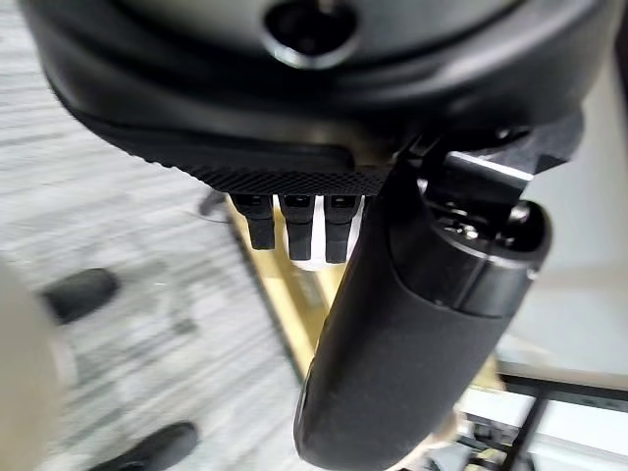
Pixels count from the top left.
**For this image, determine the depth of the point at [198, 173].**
It's roughly 7.2 cm from the lens.

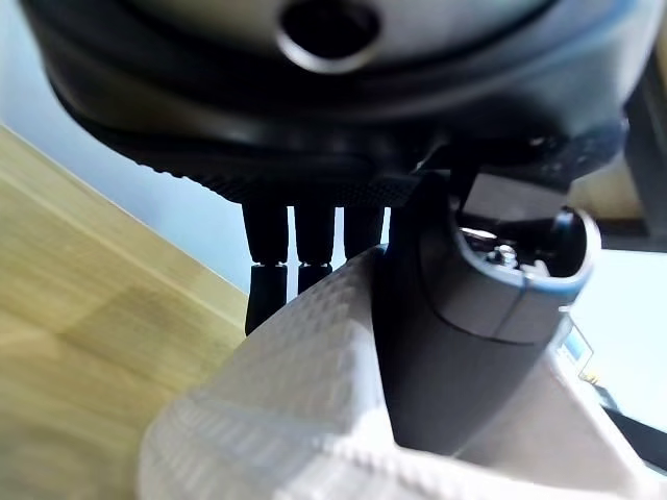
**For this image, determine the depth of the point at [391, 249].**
It's roughly 6.9 cm from the lens.

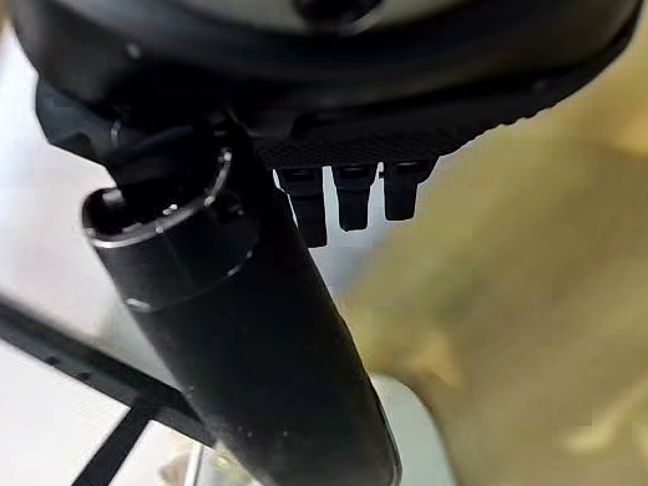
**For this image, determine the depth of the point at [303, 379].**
It's roughly 7.0 cm from the lens.

